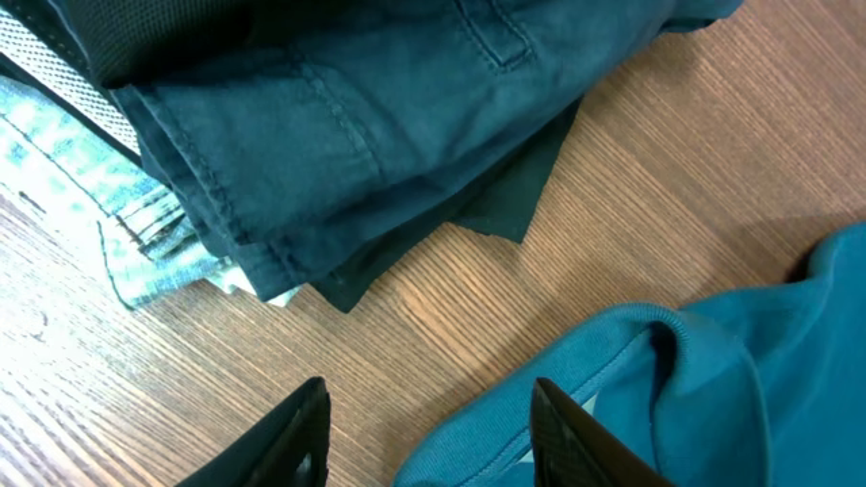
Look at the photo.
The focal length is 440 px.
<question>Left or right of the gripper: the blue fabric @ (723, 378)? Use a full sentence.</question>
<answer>To bring the tool in line with the blue fabric @ (723, 378), nudge it right.</answer>
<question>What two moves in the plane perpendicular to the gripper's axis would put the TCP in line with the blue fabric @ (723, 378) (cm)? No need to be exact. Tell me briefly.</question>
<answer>Shift 13 cm right and 7 cm down.</answer>
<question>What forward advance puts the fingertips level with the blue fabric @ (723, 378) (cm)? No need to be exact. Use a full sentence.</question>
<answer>The along-axis distance from the fingertips to the blue fabric @ (723, 378) works out to 8 cm.</answer>
